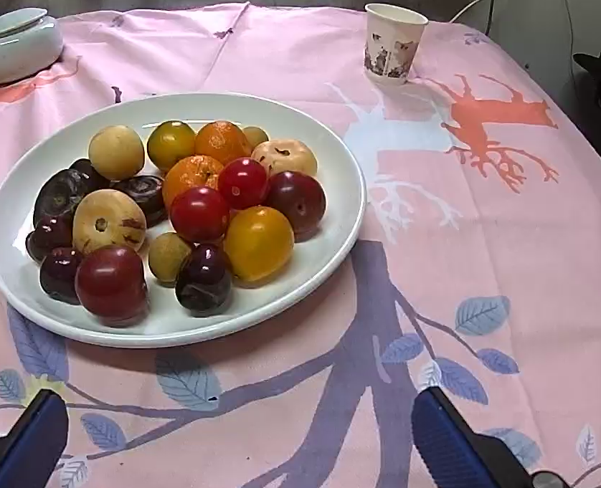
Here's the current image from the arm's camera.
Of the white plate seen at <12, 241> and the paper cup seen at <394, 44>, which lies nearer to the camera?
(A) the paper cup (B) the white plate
(B) the white plate
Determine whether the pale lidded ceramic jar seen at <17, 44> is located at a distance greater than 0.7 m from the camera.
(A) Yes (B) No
(B) No
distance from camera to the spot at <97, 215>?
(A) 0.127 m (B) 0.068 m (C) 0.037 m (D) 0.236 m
(D) 0.236 m
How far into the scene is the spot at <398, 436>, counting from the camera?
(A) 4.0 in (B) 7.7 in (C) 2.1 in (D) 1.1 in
(B) 7.7 in
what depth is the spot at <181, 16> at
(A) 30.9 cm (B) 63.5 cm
(B) 63.5 cm
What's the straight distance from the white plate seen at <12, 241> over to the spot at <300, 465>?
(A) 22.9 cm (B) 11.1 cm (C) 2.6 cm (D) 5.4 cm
(A) 22.9 cm
